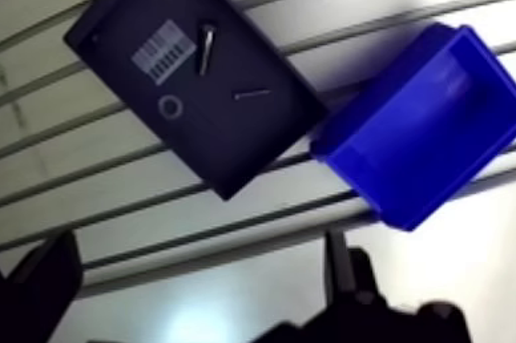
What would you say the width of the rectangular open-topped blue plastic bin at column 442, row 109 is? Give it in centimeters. 11.7 centimeters
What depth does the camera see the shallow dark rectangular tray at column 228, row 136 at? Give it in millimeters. 459 millimeters
